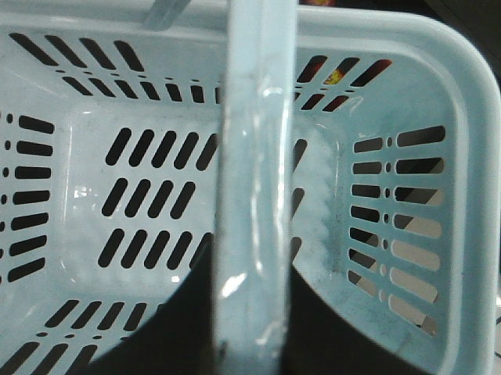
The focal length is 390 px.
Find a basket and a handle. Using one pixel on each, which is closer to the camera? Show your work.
Basket: pixel (112, 101), depth ≈ 29.6 cm
Handle: pixel (251, 265), depth ≈ 7.4 cm
Depths: 7.4 < 29.6
Closer: handle
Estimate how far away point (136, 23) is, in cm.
17.1
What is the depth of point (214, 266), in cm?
7.6
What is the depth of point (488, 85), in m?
0.165
